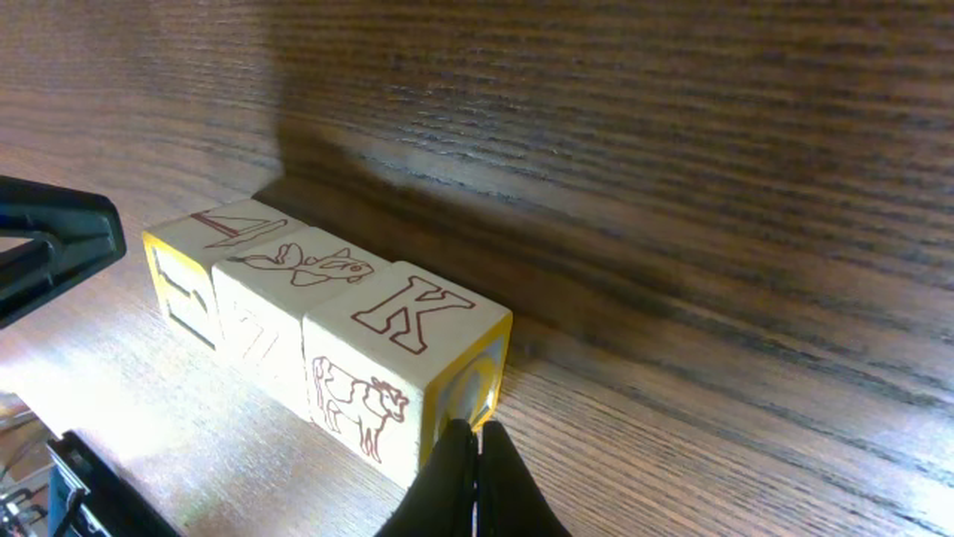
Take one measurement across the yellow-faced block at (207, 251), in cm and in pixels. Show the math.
Physical size ≈ 3.6 cm
Edge pixels: (163, 312), (244, 201)
Apparent size = √((244 - 163)² + (312 - 201)²) = 137 px
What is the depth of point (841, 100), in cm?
6.0
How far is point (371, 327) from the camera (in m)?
0.091
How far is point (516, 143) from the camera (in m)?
0.088
